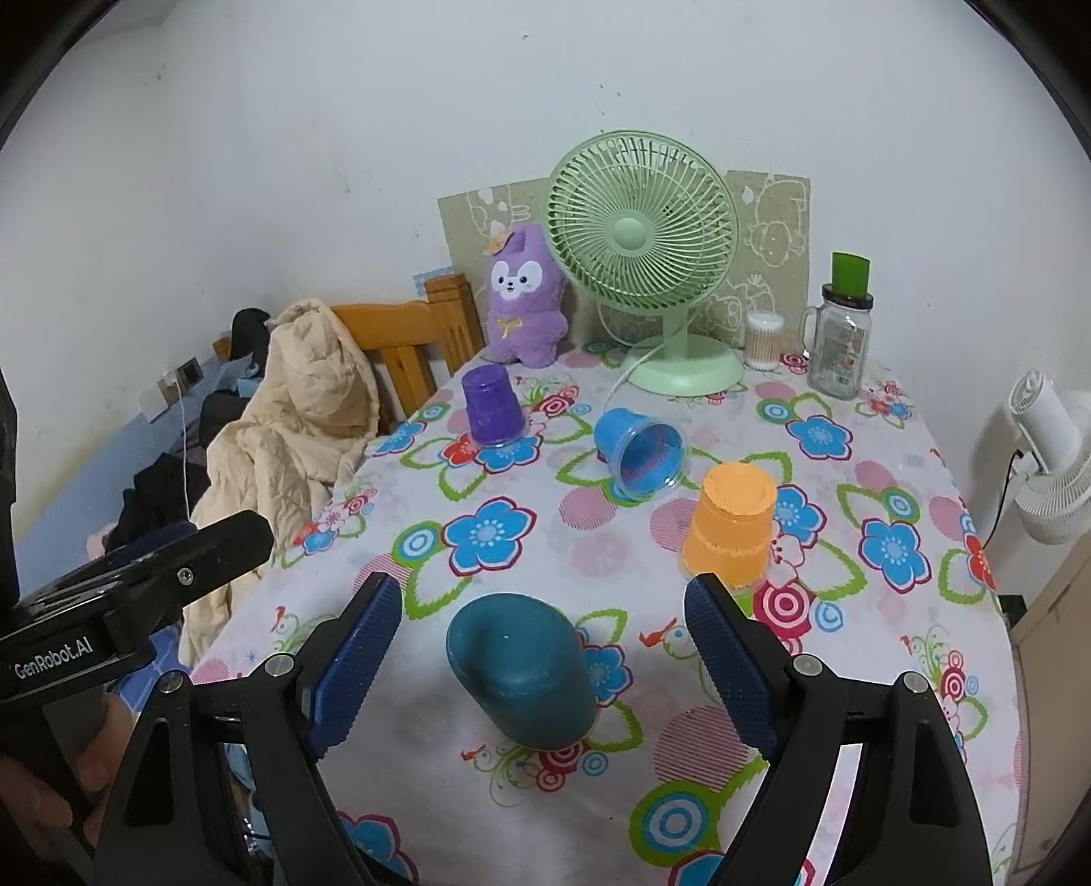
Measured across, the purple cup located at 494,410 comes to fifty-seven millimetres.
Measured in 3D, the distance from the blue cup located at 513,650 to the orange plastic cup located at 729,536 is one hundred sixty-four millimetres.
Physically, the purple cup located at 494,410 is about ninety-three millimetres in length.
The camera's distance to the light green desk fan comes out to three hundred fifty-six millimetres.
